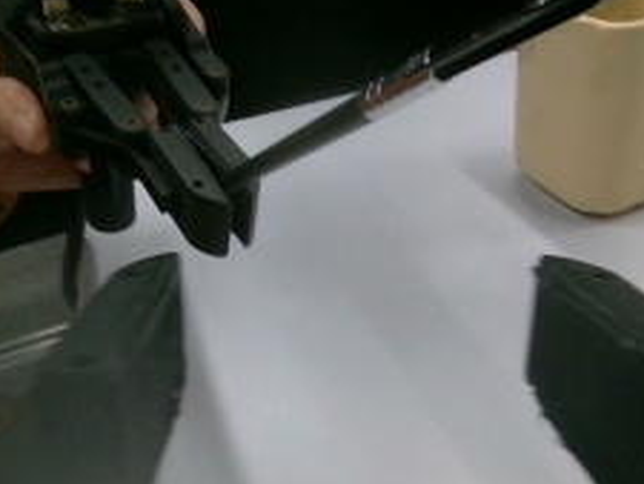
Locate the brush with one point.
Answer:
(442, 52)

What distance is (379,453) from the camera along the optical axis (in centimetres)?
24.6

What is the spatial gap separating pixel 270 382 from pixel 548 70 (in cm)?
21.4

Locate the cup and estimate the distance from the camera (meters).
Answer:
[619, 90], 0.300 meters

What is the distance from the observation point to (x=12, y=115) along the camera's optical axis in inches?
8.41

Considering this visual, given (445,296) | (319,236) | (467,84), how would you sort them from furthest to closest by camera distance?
(467,84), (319,236), (445,296)

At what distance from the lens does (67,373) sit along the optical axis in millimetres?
72

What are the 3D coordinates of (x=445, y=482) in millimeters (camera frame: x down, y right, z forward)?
(90, 46, 232)

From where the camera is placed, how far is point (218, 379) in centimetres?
29.2

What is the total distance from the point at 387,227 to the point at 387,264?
0.120 ft

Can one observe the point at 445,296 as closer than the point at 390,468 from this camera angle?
No

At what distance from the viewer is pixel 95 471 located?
0.073m

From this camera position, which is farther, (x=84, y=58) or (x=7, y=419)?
(x=84, y=58)

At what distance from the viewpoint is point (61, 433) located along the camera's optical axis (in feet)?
0.231

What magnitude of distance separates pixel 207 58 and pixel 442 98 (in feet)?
1.059

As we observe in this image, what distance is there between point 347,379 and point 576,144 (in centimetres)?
17.3

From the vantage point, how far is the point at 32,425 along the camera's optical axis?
0.221ft

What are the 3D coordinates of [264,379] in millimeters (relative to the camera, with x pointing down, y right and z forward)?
(64, -27, 288)

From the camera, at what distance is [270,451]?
25.5 centimetres
